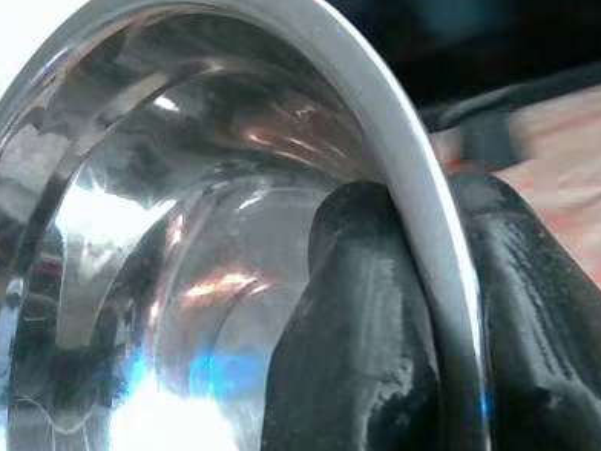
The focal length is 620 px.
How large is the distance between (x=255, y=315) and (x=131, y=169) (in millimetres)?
46

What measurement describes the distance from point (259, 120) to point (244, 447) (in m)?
0.071

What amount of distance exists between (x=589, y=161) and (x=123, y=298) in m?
0.578

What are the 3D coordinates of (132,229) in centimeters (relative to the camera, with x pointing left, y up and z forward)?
(4.0, -0.1, 15.6)

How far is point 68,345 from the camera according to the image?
0.159m

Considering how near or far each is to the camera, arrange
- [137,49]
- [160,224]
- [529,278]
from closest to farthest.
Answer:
[529,278], [137,49], [160,224]

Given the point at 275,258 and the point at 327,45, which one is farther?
the point at 275,258

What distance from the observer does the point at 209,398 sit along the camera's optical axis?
0.477 feet

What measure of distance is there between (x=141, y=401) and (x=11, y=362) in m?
0.033

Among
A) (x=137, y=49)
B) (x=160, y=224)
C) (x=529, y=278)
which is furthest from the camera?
(x=160, y=224)

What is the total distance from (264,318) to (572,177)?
53.5 cm

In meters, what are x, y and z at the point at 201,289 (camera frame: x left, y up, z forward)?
(0.023, -0.015, 0.149)

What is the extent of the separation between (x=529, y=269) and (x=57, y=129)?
0.384ft

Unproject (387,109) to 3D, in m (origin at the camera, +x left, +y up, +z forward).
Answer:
(-0.010, 0.013, 0.072)

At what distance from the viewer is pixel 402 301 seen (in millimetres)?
60

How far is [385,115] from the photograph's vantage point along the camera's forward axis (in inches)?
2.83

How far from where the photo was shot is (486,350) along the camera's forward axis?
0.195 feet

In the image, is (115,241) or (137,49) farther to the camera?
(115,241)

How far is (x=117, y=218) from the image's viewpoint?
15.6 centimetres

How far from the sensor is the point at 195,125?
0.457ft

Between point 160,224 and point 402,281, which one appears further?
point 160,224

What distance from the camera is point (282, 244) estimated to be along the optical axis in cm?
13.5

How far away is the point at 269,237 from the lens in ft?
0.450
